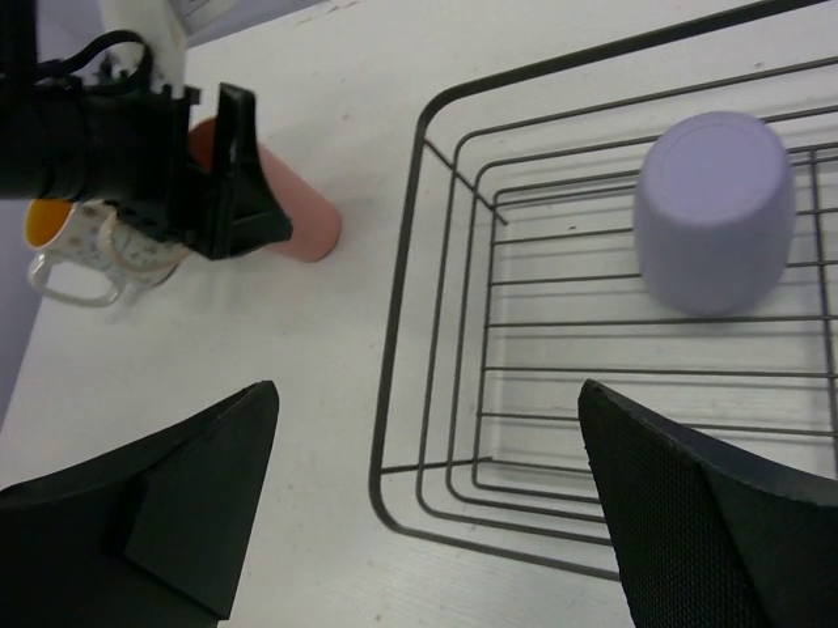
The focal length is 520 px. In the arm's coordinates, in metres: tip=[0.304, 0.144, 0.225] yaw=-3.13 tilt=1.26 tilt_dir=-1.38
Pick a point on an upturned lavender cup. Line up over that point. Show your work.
Upturned lavender cup: pixel (714, 211)
Where the gripper would land: (586, 446)
Offset right in the image ≈ 0.086 m
Offset up in the image ≈ 0.076 m
Image right, in the arm's axes = (cos(yaw), sin(yaw)) = (cos(-3.13), sin(-3.13)) = (-1.000, -0.012)
Image up, in the arm's axes = (-sin(yaw), cos(yaw)) = (0.012, -1.000)
Move = offset right × image right + offset up × image up = 0.086 × (-1.000, -0.012) + 0.076 × (0.012, -1.000) = (-0.085, -0.077) m
New position = tip + move = (0.304, 0.144) + (-0.085, -0.077) = (0.219, 0.067) m
Length of the move = √((-0.085)² + (-0.077)²) = 0.115 m
Lined up before moving (within 0.02 m)? 0.115 ≥ 0.02, so no
